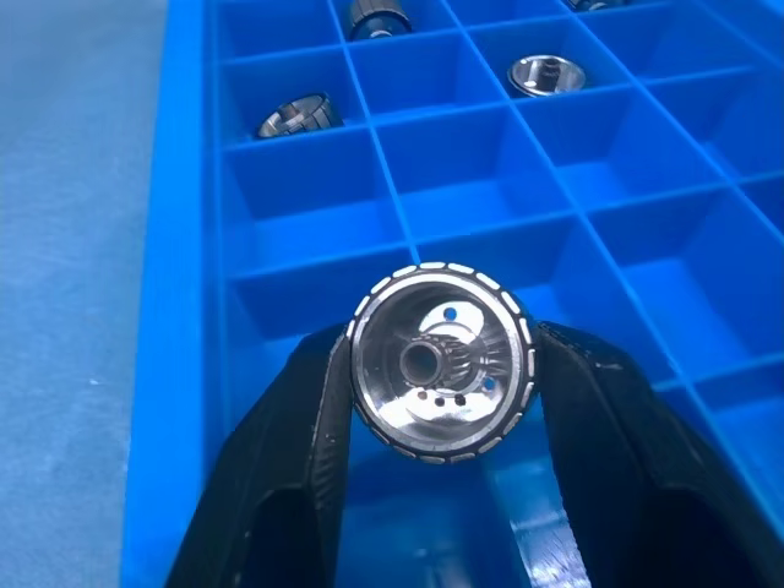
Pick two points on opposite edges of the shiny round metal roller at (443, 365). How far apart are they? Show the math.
Actual size ≈ 4.0 cm
Edges: (432, 262), (455, 460)
Apparent size = √((455 − 432)² + (460 − 262)²) = 199 px
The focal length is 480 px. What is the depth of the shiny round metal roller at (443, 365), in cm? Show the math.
Distance from the camera = focal length × actual size / apparent size = 480 × 4.0 / 199 = 9.6 cm
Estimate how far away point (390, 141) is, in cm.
16.8
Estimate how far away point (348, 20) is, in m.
0.22
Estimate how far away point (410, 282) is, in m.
0.10
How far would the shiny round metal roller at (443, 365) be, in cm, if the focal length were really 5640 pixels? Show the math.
Distance from the camera = focal length × actual size / apparent size = 5640 × 4.0 / 199 = 113.4 cm
